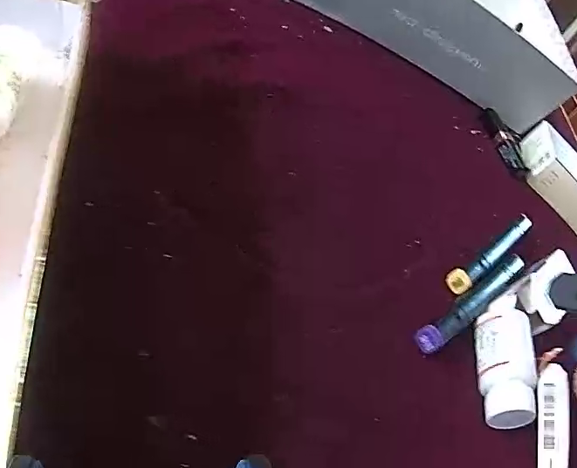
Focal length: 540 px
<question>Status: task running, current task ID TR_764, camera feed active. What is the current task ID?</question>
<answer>The current task ID is TR_764.</answer>
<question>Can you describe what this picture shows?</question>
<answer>A dark maroon cloth with bits of debris on it has a white bottle, two dark tubes with coloured ends and other small items at the right, a grey box at the top, and a pale tray-like object at the left.</answer>
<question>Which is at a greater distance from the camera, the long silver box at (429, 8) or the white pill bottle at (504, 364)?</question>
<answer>Probably the long silver box.</answer>
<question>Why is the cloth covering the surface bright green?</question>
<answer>It isn't green; it's dark maroon.</answer>
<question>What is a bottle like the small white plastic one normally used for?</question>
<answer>It is normally used to hold pills or similar small items.</answer>
